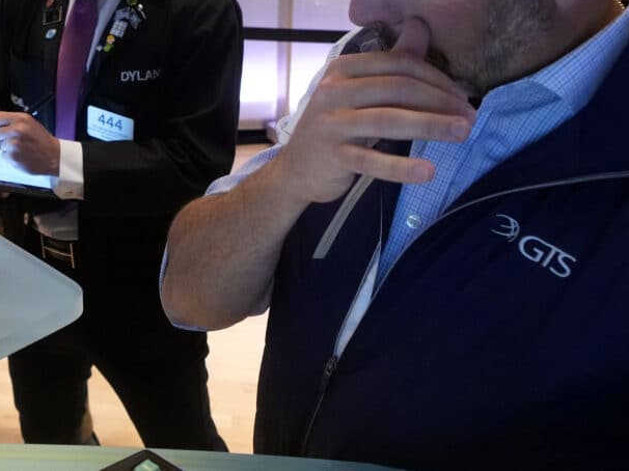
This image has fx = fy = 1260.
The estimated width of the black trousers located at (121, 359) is 43 cm.
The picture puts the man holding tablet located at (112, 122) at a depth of 290 cm.
